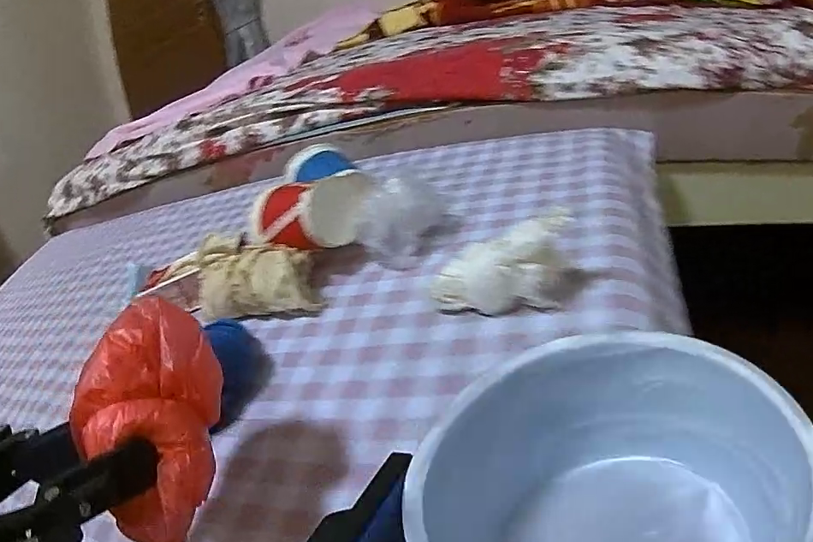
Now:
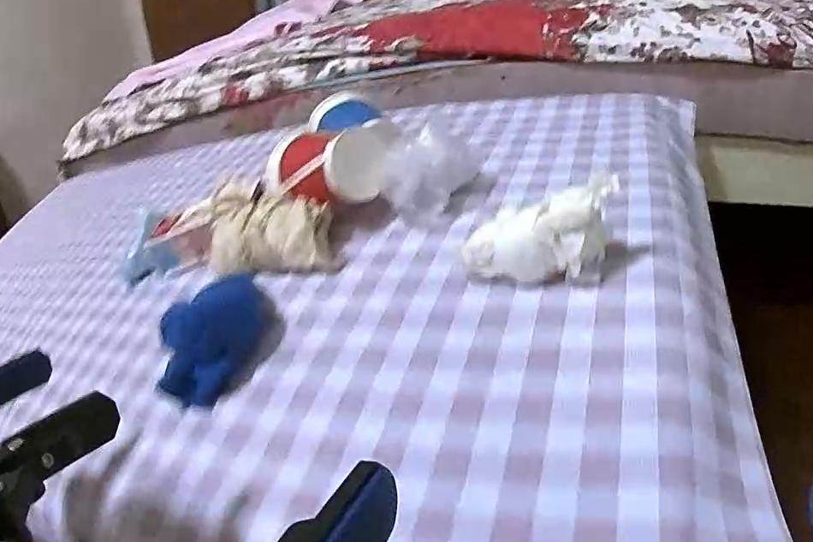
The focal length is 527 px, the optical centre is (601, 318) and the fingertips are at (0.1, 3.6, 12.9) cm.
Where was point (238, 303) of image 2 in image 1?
[229, 347]
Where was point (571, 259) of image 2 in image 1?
[529, 288]
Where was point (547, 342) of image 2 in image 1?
[514, 365]
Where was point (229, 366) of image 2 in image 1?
[223, 405]
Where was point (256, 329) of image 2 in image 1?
[247, 370]
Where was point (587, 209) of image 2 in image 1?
[542, 241]
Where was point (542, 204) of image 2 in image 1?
[502, 239]
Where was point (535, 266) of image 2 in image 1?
[498, 297]
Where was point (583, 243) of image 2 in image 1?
[540, 273]
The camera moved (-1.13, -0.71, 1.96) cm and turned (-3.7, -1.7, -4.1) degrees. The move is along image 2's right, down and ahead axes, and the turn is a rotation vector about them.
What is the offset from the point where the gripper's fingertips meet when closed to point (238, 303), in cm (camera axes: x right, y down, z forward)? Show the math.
Same point in image 1: (229, 347)
Lens distortion: too large to triangulate
Depth by eye ≈ 23.4 cm
Right of the camera ≈ -19.5 cm
Down from the camera ≈ -0.8 cm
Offset = (right, down, depth) - fingertips = (-19.5, -0.8, 23.4) - (0.1, 3.6, 12.9) = (-19.6, -4.4, 10.5) cm
Between the fingers? no
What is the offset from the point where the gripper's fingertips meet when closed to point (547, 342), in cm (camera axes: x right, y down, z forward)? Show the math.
Same point in image 1: (514, 365)
Lens distortion: small
With the camera's turn undone = (514, 365) rotated by (3.7, 1.7, 4.1) degrees = (528, 325)
Shift in x = 528 - 547 = -19 px
Pixels from centre = 528 - 601 = -73 px
Depth = (focal length · move right - pixels from centre · move ahead) / shift = (527 · (-1.13) - (-73) · 1.96) / (-19) = (-595.51 - (-143.08)) / (-19) = -452.43 / (-19) = 23.8 cm
Right of the camera = (x - centre x) · depth / focal length = (547 - 601) · 23.8 / 527 = -2.4 cm
Down from the camera = (y - centre y) · depth / focal length = (342 - 318) · 23.8 / 527 = 1.1 cm
Offset = (right, down, depth) - fingertips = (-2.4, 1.1, 23.8) - (0.1, 3.6, 12.9) = (-2.5, -2.5, 10.9) cm
Between the fingers? no
